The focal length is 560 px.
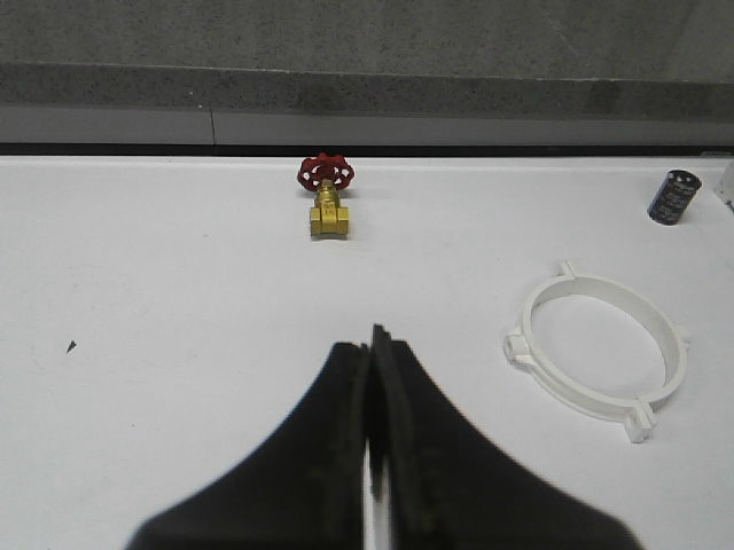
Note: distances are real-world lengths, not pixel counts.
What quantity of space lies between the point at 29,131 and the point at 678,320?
60.1 cm

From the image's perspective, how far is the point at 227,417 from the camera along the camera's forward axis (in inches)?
14.53

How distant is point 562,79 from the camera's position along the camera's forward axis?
0.539 m

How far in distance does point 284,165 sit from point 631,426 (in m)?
0.383

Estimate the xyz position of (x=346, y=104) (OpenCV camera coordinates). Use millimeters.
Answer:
(-20, -140, 546)

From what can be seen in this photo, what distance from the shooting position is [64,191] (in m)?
0.515

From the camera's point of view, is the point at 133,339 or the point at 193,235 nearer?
the point at 133,339

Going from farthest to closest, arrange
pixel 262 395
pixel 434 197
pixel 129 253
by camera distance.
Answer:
pixel 434 197, pixel 129 253, pixel 262 395

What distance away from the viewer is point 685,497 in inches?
13.88

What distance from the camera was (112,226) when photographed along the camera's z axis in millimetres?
489

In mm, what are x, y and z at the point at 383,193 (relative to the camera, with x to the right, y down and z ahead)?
(15, -56, 551)

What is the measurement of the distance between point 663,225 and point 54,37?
23.28 inches

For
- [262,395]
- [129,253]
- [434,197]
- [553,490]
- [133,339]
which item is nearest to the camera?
[553,490]

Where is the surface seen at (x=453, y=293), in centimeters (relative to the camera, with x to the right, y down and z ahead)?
(7.1, 3.7, 46.3)

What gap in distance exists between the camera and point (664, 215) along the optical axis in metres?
0.541

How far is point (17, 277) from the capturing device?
44.0cm

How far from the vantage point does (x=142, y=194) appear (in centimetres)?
52.3

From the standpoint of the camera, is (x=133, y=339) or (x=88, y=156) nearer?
(x=133, y=339)

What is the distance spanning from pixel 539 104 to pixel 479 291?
0.219 metres

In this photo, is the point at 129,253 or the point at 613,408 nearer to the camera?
the point at 613,408

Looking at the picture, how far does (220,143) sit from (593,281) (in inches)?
14.77

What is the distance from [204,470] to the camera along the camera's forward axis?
1.126 feet

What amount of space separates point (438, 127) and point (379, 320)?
0.238m
